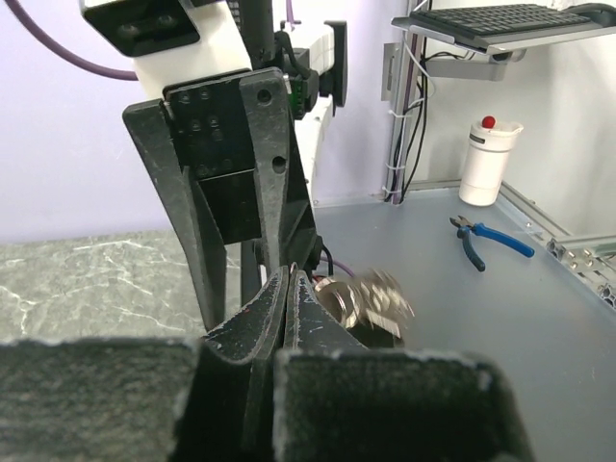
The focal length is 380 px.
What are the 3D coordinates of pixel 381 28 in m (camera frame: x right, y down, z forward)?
(0.134, -0.367, 0.669)

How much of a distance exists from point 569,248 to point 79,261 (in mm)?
849

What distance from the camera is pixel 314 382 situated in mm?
32

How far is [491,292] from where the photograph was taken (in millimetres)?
574

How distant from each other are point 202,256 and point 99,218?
0.697m

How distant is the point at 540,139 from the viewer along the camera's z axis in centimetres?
90.8

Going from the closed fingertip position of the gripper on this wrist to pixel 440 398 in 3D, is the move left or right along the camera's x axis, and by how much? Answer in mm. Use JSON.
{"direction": "right", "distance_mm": 17}

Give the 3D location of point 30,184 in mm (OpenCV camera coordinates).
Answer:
(-527, -94, 710)

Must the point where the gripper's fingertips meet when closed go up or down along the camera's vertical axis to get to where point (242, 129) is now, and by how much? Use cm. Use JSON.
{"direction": "up", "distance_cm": 7.2}

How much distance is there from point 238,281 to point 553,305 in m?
0.480

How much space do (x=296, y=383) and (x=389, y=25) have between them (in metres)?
0.760

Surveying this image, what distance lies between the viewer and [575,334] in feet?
1.653

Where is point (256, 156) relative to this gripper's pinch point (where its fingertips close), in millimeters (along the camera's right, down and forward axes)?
(-19, -56, 36)

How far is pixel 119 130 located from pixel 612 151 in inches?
45.69

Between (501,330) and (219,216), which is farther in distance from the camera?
(501,330)

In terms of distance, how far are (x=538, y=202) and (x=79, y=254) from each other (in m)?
1.102

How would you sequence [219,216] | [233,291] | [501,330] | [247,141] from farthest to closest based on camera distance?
[233,291], [501,330], [219,216], [247,141]

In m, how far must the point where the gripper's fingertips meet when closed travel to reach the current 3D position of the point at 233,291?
0.465

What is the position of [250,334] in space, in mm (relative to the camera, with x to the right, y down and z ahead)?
(-13, 23, 84)

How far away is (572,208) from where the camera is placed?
1044 mm

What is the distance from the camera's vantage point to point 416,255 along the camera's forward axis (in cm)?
65.3

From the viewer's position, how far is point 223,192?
0.217 metres

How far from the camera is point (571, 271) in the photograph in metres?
0.611

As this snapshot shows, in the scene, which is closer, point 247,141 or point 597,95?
point 247,141

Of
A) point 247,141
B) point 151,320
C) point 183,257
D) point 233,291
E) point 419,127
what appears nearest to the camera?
point 247,141

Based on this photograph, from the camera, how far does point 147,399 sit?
31 mm
